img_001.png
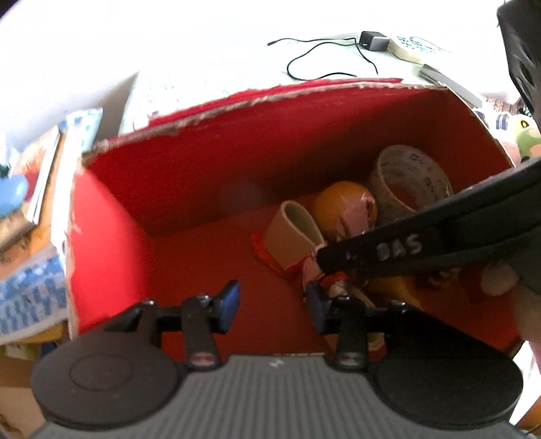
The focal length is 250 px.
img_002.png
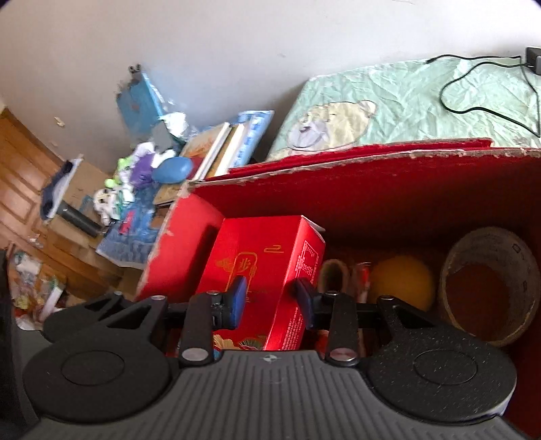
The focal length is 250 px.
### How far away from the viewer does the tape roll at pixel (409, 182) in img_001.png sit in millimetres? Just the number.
249

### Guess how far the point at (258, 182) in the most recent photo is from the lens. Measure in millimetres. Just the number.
186

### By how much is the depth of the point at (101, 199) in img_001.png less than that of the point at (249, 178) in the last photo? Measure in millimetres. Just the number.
51

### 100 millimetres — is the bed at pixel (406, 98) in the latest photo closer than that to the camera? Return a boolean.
False

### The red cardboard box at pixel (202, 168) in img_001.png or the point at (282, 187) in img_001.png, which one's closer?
red cardboard box at pixel (202, 168) in img_001.png

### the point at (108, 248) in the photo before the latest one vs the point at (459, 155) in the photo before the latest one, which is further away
point at (459, 155) in the photo before the latest one

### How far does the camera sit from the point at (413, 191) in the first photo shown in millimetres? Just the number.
251

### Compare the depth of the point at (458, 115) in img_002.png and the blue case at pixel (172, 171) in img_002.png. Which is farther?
blue case at pixel (172, 171) in img_002.png

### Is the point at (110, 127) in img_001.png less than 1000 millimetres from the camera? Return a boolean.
True

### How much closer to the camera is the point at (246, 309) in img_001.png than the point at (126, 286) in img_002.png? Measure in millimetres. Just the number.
872

